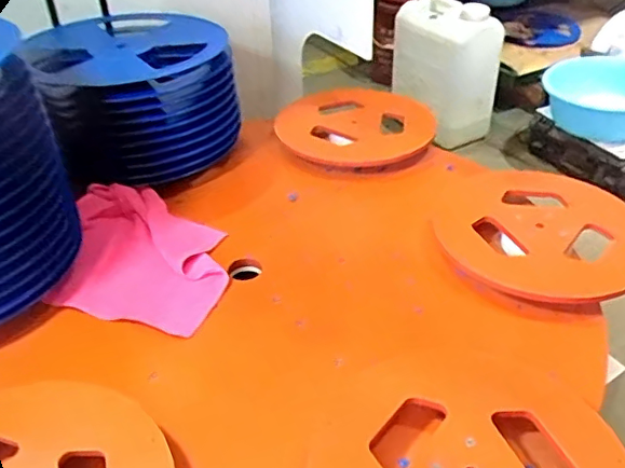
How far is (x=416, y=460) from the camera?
1.763ft

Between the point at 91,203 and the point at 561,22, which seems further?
the point at 561,22

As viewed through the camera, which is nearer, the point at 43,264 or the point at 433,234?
the point at 43,264

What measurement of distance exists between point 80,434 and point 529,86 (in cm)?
184.3

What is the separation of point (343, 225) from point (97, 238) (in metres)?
0.34

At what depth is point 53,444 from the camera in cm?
54.9

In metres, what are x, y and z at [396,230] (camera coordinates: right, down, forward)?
(0.114, -0.005, 0.830)

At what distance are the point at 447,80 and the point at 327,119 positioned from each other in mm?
786

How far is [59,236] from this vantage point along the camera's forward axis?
731mm

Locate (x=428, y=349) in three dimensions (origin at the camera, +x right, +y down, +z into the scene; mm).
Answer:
(123, 124, 653)

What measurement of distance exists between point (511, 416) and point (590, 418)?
7.8 cm

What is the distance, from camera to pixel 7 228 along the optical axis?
0.65 meters

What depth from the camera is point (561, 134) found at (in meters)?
1.75

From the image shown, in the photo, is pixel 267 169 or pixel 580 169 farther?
pixel 580 169

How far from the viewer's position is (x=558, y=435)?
1.837ft

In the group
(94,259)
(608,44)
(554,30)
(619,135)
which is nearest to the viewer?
(94,259)

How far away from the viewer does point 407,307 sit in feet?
2.35

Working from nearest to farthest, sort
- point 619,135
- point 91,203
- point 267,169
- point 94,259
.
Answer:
point 94,259
point 91,203
point 267,169
point 619,135

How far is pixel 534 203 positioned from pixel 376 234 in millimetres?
222

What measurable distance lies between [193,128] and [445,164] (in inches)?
15.41

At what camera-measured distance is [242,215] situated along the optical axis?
2.943ft

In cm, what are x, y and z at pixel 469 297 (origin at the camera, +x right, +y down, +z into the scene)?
(18.4, 7.4, 72.0)

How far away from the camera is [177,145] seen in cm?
89.2
